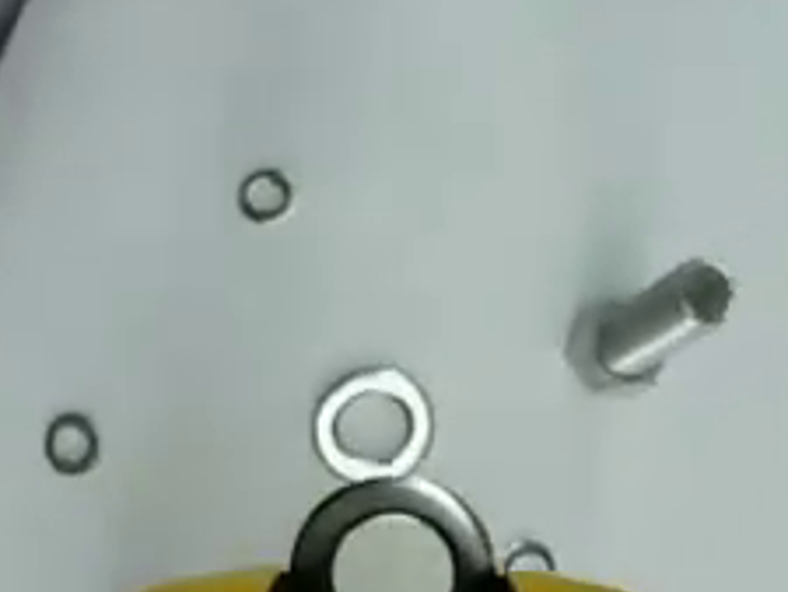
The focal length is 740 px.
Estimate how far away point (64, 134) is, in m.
0.244
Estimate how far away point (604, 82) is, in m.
0.262
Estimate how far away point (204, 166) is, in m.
0.242
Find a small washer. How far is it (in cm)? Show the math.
Pixel: (379, 383)
Edges: (316, 425), (429, 425)
Size in the image = 429 - 316 = 113 px
True size ≈ 3.3 cm
Distance = focal length × true size / size in the image = 740 × 3.3 / 113 = 21.6 cm
